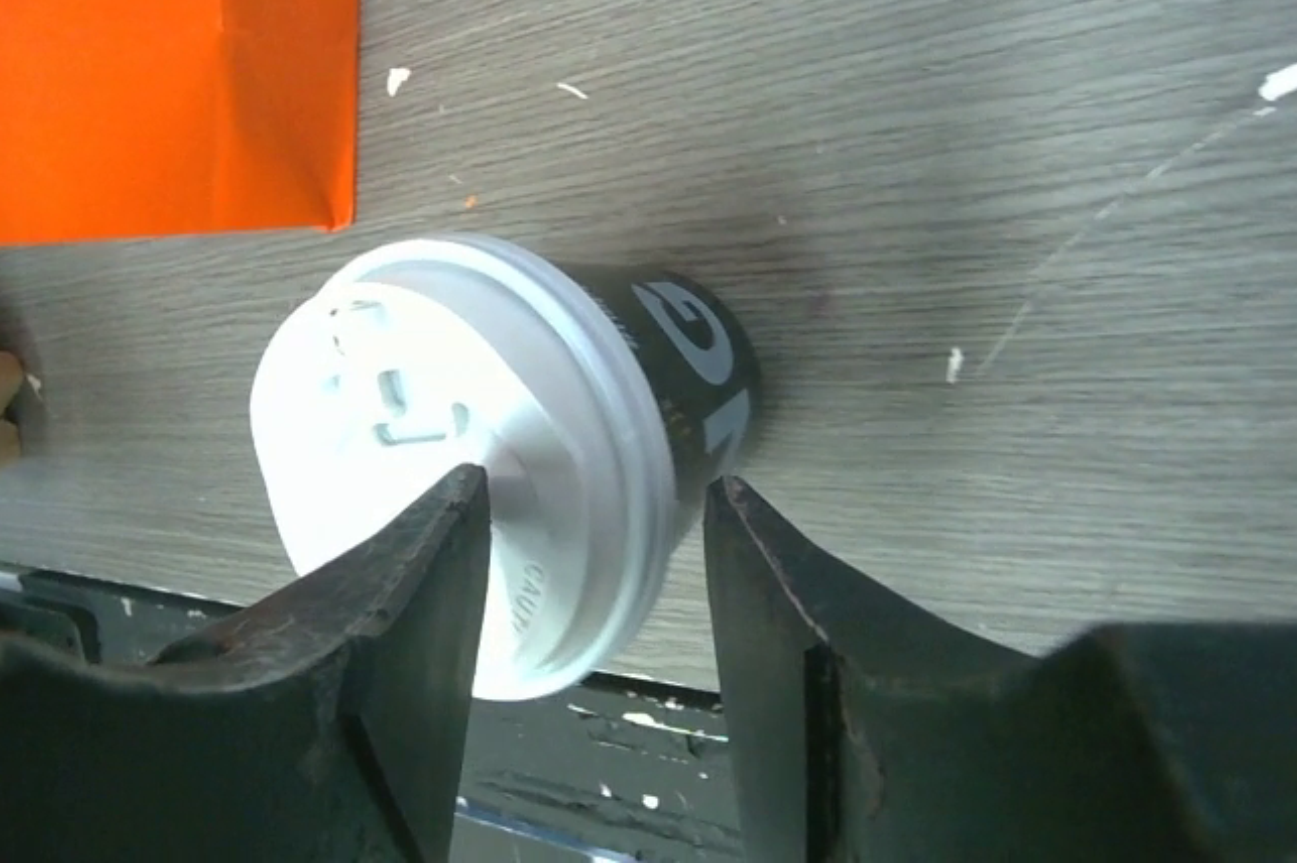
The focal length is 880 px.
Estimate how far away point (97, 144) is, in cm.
21.4
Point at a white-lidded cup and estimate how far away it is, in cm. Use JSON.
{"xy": [470, 353], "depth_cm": 13.9}
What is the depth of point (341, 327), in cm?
15.0
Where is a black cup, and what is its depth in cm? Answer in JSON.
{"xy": [684, 337], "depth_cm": 18.6}
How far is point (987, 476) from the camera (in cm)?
20.6
